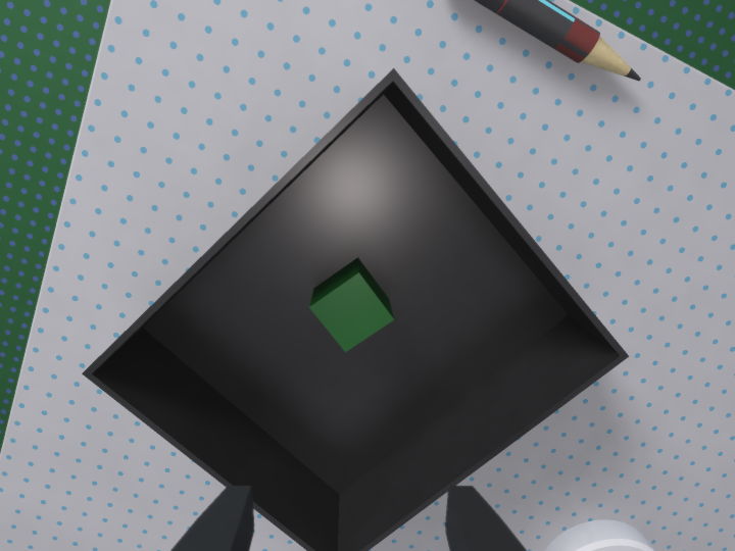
Could you estimate how much farther the bin @ (x=397, y=388) is from the camera than the block @ (x=351, y=305)?
54 millimeters.

Could you estimate how much farther point (x=549, y=450) is from the camera than the marker @ (x=560, y=33)?
93 millimeters.

Could you estimate how much farther point (x=67, y=129) is from the camera than point (x=331, y=371)?
521 millimeters.

Could you estimate how much farther point (x=95, y=482) is from the camera than point (x=349, y=9)?
80 millimeters.

From the camera, how far is point (x=350, y=372)?
295 millimeters.

